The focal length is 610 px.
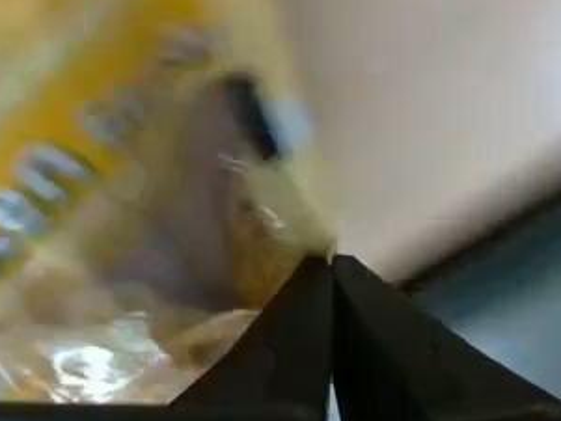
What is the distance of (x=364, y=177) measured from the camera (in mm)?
123

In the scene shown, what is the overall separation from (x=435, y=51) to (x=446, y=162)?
0.026 m

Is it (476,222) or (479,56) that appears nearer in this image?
(479,56)

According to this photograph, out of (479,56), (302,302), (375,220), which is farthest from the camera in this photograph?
(375,220)

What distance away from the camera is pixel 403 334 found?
7.5 cm

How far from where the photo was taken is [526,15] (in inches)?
4.11

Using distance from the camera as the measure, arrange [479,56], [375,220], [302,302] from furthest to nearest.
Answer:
[375,220], [479,56], [302,302]

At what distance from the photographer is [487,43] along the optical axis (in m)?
0.107

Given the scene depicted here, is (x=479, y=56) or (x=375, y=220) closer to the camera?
(x=479, y=56)

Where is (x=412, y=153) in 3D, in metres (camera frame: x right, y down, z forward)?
(0.026, -0.011, 0.121)

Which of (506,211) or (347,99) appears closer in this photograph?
(347,99)

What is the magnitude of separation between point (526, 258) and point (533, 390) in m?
0.078

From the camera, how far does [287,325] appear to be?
78 mm

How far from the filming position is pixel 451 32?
105 millimetres

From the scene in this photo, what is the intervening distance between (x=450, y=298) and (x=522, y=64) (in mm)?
57

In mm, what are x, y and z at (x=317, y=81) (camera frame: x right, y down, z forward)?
(7, -23, 107)

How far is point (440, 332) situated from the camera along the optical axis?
0.076 metres

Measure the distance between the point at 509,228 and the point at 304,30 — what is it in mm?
68

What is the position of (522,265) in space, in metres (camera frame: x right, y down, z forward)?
(0.054, 0.012, 0.138)

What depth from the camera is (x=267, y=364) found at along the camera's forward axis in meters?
0.067

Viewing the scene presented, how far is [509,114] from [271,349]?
2.92 inches

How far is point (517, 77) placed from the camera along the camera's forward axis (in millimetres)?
112

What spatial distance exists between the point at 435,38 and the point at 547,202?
0.163 ft
